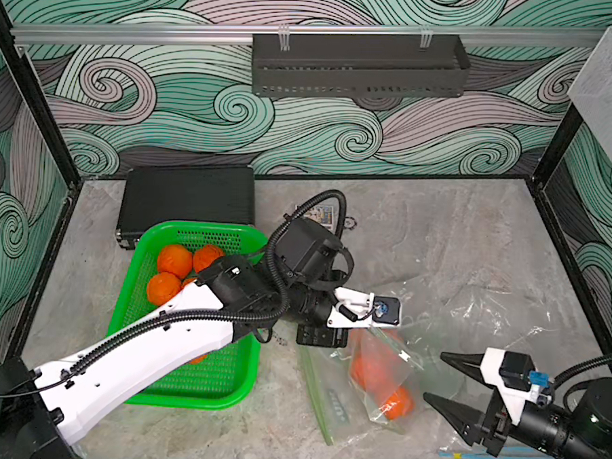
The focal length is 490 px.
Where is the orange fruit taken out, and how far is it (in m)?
(176, 261), 0.979 m
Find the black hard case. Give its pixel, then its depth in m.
(150, 197), 1.122 m
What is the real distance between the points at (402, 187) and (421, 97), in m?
0.229
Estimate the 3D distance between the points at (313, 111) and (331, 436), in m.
0.687
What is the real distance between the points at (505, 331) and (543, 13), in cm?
62.0
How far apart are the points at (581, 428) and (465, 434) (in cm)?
13.1
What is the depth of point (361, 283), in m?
1.044
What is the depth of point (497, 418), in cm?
56.4
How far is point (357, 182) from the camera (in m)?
1.230
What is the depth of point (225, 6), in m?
0.958
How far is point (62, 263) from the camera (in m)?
1.074
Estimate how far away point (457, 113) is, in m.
1.137
